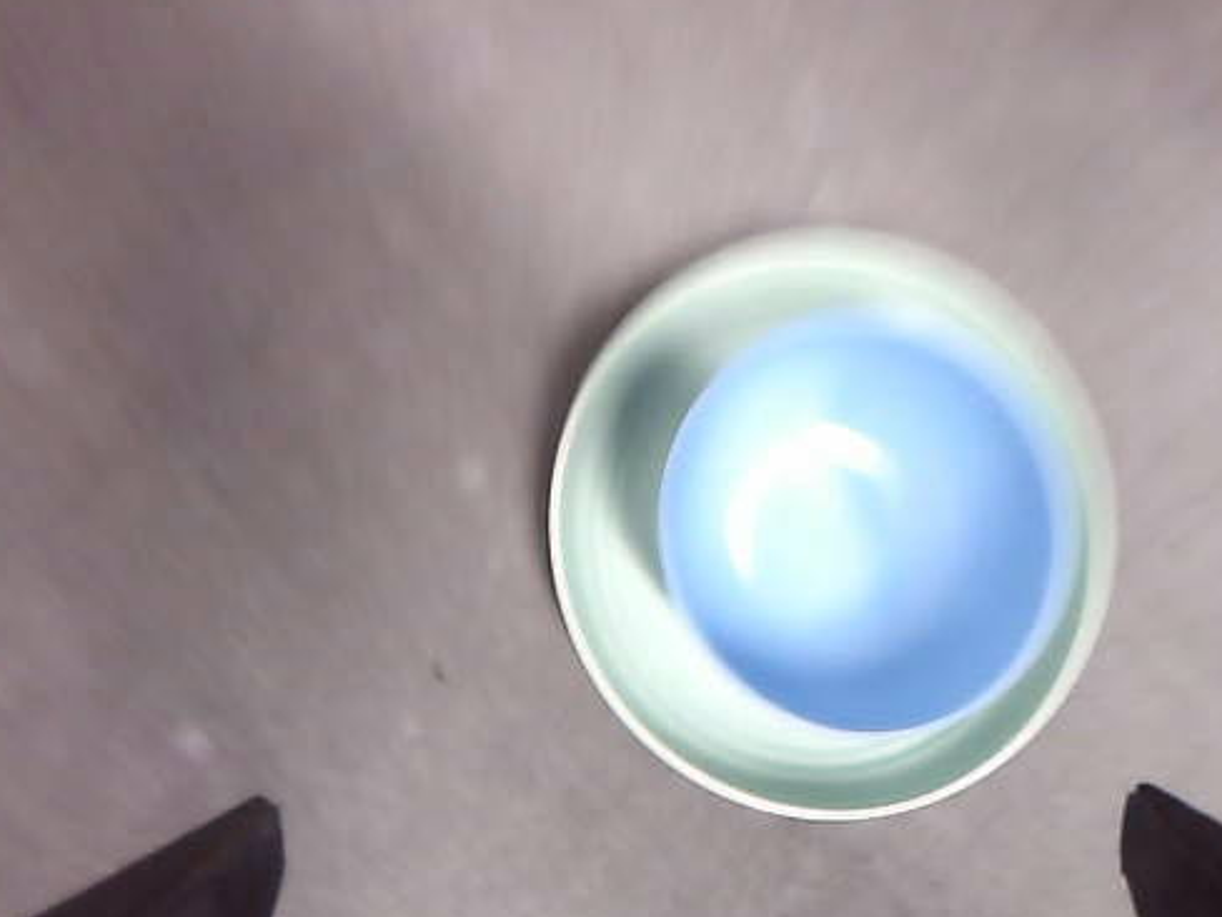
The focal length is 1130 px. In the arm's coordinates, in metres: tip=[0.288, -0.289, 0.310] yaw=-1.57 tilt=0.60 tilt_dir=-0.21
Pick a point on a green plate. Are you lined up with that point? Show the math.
Green plate: at (707, 725)
Going straight down, the gripper lands at: (599, 813)
Offset right in the picture ≈ 0.037 m
Offset up in the picture ≈ 0.030 m
Picture right, in the arm's axes = (cos(yaw), sin(yaw)) = (cos(-1.57), sin(-1.57)) = (0.001, -1.000)
Picture up, in the arm's axes = (-sin(yaw), cos(yaw)) = (1.000, 0.001)
Move = offset right × picture right + offset up × picture up = 0.037 × (0.001, -1.000) + 0.030 × (1.000, 0.001) = (0.030, -0.037) m
Goal = tip + move = (0.288, -0.289) + (0.030, -0.037) = (0.318, -0.326) m
Distance to move = √(0.030² + (-0.037)²) = 0.048 m
Lined up (within 0.02 m)? 0.048 ≥ 0.02, so no
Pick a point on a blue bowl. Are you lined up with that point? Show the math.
Blue bowl: at (875, 534)
Going straight down, the gripper lands at: (599, 813)
Offset right in the picture ≈ 0.099 m
Offset up in the picture ≈ 0.099 m
Picture right, in the arm's axes = (cos(yaw), sin(yaw)) = (cos(-1.57), sin(-1.57)) = (0.001, -1.000)
Picture up, in the arm's axes = (-sin(yaw), cos(yaw)) = (1.000, 0.001)
Move = offset right × picture right + offset up × picture up = 0.099 × (0.001, -1.000) + 0.099 × (1.000, 0.001) = (0.099, -0.099) m
Goal = tip + move = (0.288, -0.289) + (0.099, -0.099) = (0.387, -0.388) m
Distance to move = √(0.099² + (-0.099)²) = 0.140 m
Lined up (within 0.02 m)? 0.140 ≥ 0.02, so no
